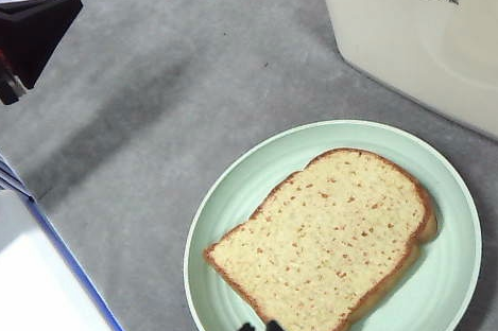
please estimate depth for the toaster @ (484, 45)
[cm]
Approximately 25.9 centimeters.
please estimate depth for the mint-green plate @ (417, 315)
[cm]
Approximately 30.2 centimeters.
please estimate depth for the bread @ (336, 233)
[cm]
Approximately 32.0 centimeters.
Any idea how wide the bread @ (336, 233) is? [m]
Approximately 0.138 meters.
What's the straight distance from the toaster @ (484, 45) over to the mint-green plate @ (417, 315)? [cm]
Approximately 16.2 centimeters.
